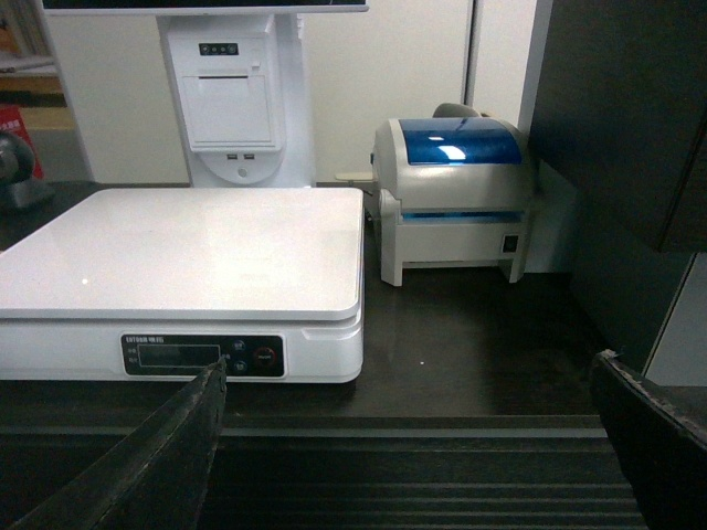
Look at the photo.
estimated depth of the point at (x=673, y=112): 256 mm
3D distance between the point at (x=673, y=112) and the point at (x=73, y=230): 545 mm
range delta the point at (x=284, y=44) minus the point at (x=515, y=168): 88 mm
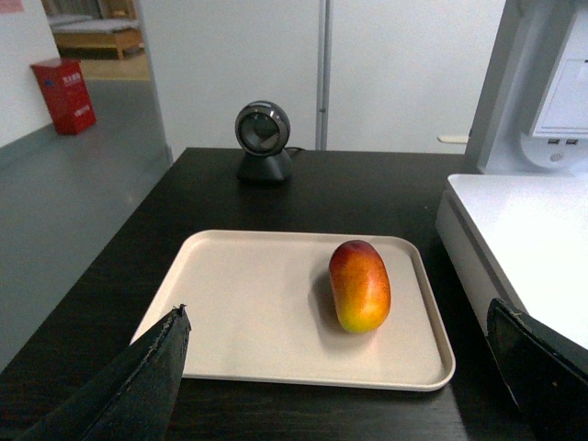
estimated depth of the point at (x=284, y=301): 410 mm
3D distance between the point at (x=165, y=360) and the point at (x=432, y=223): 505 mm
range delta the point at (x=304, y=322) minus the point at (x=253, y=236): -121 mm
